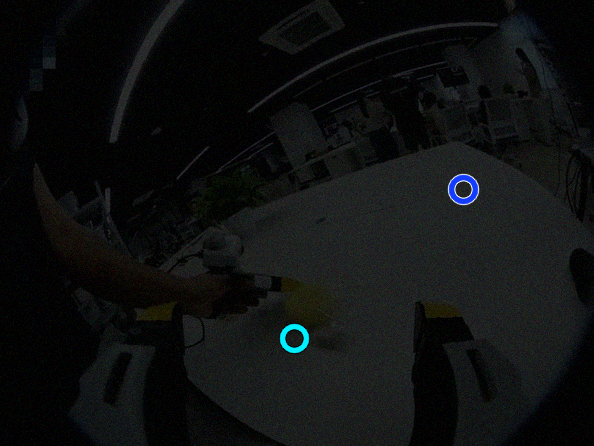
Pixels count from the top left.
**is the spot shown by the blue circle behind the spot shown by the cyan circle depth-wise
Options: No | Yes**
Yes

